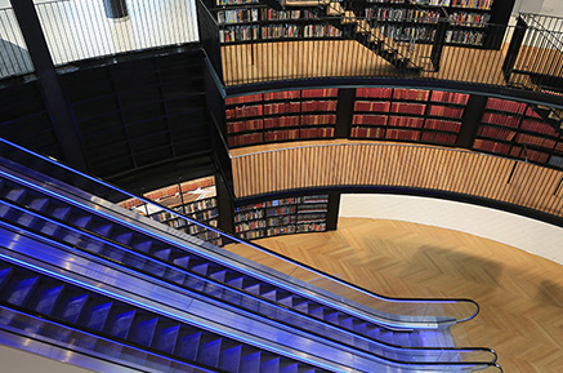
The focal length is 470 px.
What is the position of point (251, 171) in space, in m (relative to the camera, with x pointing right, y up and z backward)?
(-0.57, 0.31, -9.18)

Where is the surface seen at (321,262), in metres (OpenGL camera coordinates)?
(0.85, -1.60, -9.87)

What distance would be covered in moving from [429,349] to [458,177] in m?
3.29

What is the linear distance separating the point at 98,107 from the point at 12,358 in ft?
15.8

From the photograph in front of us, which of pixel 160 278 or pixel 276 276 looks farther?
pixel 276 276

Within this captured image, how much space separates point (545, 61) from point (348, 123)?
3837mm

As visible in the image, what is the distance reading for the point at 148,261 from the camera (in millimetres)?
6507

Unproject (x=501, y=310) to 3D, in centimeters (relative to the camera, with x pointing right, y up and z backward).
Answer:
(429, -240, -897)

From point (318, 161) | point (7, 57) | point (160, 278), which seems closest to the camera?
point (160, 278)

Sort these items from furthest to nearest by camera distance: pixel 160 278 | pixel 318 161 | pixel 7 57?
1. pixel 318 161
2. pixel 7 57
3. pixel 160 278

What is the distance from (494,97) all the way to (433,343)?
456 centimetres

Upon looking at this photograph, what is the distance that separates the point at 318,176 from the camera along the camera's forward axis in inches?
363

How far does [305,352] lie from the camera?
6.59 meters

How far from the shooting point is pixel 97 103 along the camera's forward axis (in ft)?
26.9

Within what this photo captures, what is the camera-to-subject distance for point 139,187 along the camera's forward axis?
9.17 meters

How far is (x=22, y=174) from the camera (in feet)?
20.7

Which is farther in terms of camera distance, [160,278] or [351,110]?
[351,110]

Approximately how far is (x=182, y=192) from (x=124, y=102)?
2.30 meters

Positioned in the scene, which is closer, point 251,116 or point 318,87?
point 318,87

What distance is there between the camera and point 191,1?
9436 mm

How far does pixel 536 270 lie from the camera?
978 cm

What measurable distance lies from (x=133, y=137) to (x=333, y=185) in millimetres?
3899

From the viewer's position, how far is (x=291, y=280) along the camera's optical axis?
781 centimetres
